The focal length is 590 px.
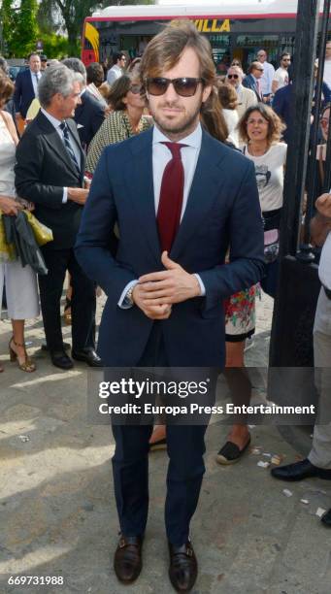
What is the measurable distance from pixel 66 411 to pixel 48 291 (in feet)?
3.10

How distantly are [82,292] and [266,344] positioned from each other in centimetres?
152

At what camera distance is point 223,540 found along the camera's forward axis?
264 centimetres

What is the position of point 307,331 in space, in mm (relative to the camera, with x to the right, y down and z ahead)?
(789, 192, 3285)

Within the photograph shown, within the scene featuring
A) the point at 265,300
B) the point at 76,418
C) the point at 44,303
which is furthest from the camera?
the point at 265,300

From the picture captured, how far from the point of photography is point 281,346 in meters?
3.46

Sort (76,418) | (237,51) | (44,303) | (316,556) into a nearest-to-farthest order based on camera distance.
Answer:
(316,556)
(76,418)
(44,303)
(237,51)

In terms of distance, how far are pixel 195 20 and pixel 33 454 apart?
15.6 meters

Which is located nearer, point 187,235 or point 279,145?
point 187,235

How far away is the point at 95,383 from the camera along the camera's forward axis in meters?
3.87

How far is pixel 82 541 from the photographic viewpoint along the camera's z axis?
2.62m

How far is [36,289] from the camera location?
429 cm

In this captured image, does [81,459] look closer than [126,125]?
Yes

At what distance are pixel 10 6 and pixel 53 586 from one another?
163 ft

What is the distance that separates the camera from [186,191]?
2.06m

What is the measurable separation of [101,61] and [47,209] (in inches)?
615

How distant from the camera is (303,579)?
95.8 inches

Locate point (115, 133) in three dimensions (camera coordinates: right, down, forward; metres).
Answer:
(-0.36, -1.16, 4.17)

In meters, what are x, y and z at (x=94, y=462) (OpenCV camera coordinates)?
(-0.38, 0.89, 3.19)

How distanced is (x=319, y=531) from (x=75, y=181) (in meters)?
2.65

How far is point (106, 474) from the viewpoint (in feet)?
10.2

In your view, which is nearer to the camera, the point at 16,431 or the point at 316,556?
the point at 316,556

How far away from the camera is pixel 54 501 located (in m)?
2.87
